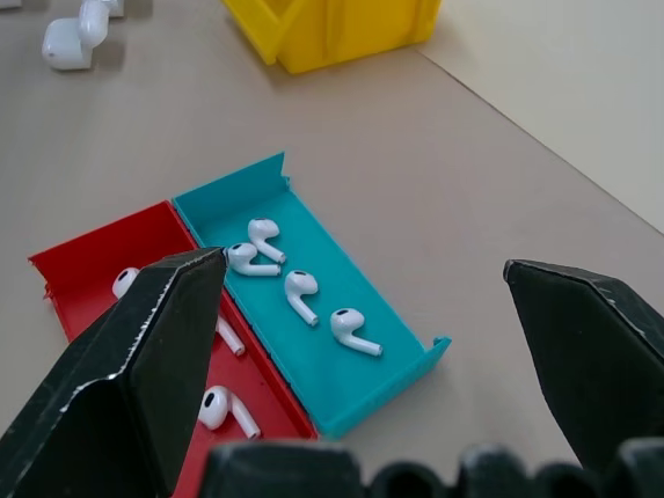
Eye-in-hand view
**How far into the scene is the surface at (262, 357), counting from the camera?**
Around 207 millimeters.

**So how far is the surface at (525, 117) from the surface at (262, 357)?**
284 millimeters

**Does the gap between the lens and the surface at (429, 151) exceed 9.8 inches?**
Yep

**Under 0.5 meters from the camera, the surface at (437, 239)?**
Yep

